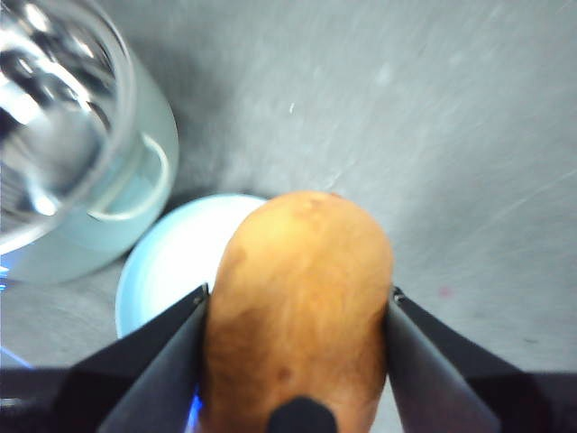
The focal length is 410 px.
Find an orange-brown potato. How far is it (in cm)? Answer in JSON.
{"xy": [302, 299], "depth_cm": 9.8}
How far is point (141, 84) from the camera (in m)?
0.322
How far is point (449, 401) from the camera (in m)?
0.084
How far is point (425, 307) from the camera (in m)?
0.394
